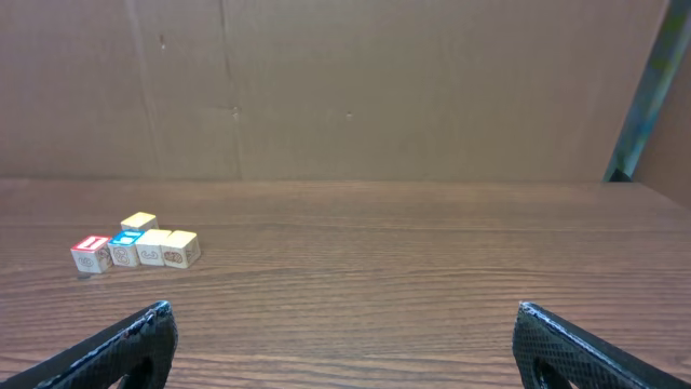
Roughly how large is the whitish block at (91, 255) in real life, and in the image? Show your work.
True size ≈ 4.1 cm
Endpoints: (91, 236), (91, 271)
Size in the image = 271 - 236 = 35 px
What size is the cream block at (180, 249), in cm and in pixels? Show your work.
True size ≈ 4.3 cm
Endpoints: (176, 231), (185, 267)
Size in the image = √((185 - 176)² + (267 - 231)²) = 37 px
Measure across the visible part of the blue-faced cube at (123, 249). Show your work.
True size ≈ 4.0 cm
Endpoints: (122, 264), (126, 230)
Size in the image = √((126 - 122)² + (264 - 230)²) = 34 px
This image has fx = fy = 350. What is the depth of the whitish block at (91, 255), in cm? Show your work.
Distance from the camera = focal length × true size / size in the image = 350 × 4.1 / 35 = 41.0 cm
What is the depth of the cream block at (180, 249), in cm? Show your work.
Distance from the camera = focal length × true size / size in the image = 350 × 4.3 / 37 = 40.7 cm
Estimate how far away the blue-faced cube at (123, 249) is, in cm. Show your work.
Distance from the camera = focal length × true size / size in the image = 350 × 4.0 / 34 = 41.2 cm
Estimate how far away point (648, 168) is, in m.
0.65
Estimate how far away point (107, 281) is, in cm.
38.3
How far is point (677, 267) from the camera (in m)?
0.42
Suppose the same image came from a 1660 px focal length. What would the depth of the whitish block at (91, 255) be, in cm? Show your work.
Distance from the camera = focal length × true size / size in the image = 1660 × 4.1 / 35 = 194.5 cm
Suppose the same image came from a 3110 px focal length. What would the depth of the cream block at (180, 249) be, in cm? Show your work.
Distance from the camera = focal length × true size / size in the image = 3110 × 4.3 / 37 = 361.4 cm
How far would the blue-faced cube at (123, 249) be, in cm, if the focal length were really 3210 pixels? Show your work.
Distance from the camera = focal length × true size / size in the image = 3210 × 4.0 / 34 = 377.6 cm
